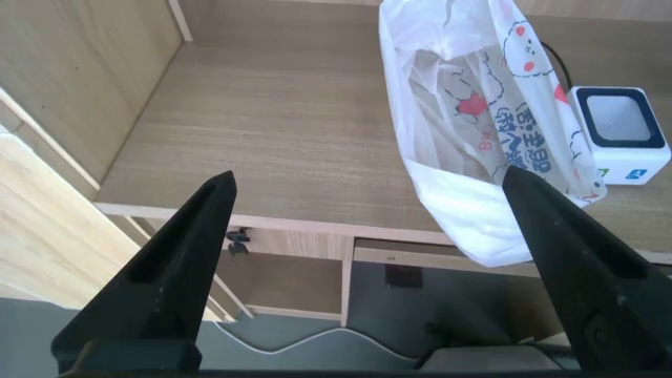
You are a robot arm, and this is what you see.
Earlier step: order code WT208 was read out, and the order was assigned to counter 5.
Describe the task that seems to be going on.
Possibly handling the plastic bag at a counter.
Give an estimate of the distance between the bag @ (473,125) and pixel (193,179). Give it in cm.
Estimated: 37.3 cm.
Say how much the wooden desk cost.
Can't tell from the photo.
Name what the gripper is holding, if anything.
Nothing; it looks empty.
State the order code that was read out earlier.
The order code read out earlier was WT208.
